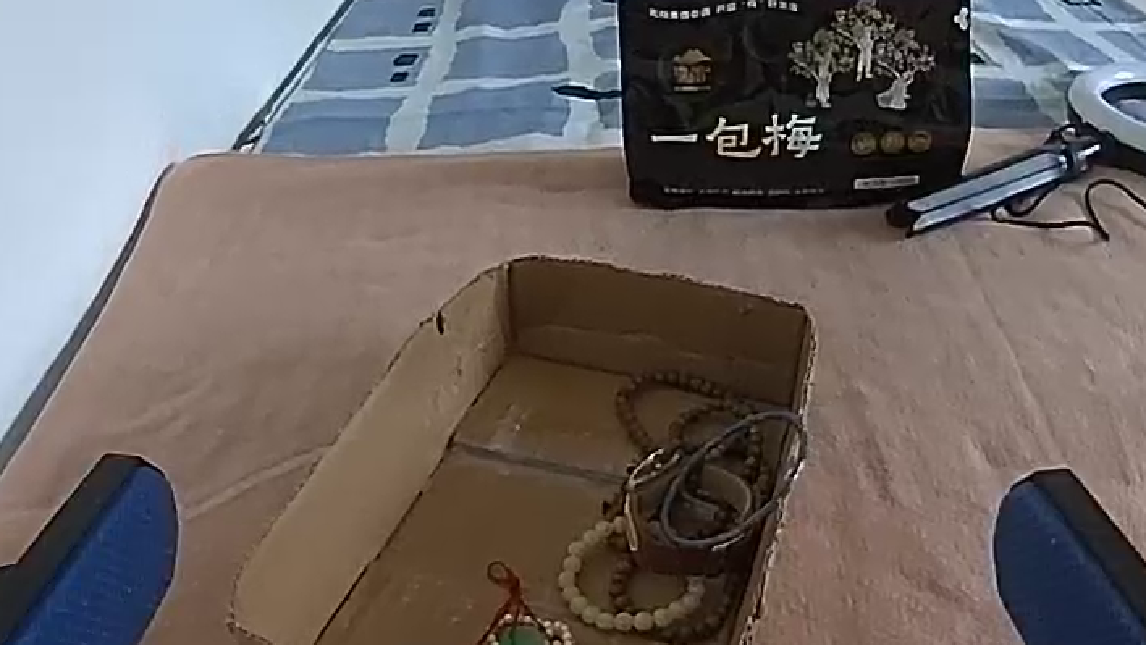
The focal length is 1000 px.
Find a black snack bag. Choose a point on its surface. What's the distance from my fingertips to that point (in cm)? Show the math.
Where the fingertips would meet: at (574, 446), depth ≈ 13.1 cm
Black snack bag: at (755, 91), depth ≈ 64.7 cm
Forward = object depth − fingertip depth = 64.7 − 13.1 = 51.6 cm
Right of the fingertips ≈ 11.8 cm
Down from the fingertips ≈ -9.7 cm
Straight-line distance = √(forward² + right² + down²) = √(51.6² + 11.8² + (-9.7)²) = 53.8 cm
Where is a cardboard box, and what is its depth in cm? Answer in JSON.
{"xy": [487, 448], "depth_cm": 46.4}
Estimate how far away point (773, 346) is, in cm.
47.9
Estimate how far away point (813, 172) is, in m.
0.660
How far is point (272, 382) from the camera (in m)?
0.522
